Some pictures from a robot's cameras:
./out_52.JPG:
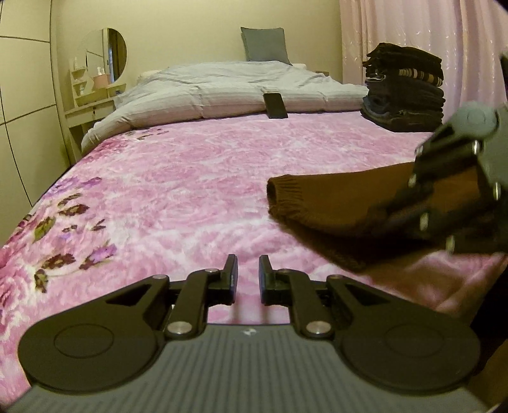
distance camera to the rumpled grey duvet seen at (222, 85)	884mm
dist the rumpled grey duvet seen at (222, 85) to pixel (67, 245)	855mm
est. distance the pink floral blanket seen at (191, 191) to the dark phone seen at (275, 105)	678mm
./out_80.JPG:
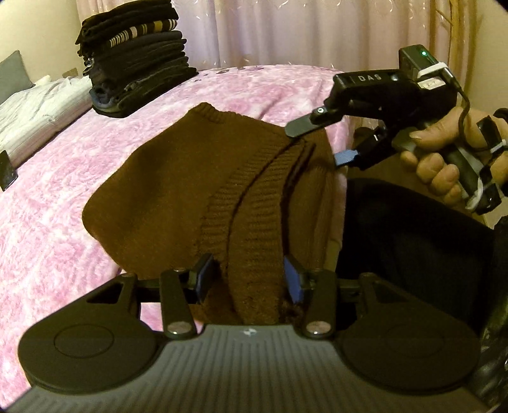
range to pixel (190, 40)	1193mm
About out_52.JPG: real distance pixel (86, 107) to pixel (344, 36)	2264mm
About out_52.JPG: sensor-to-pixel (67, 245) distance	242mm
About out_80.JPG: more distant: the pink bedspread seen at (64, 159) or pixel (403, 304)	the pink bedspread seen at (64, 159)
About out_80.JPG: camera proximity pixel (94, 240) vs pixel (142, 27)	pixel (94, 240)
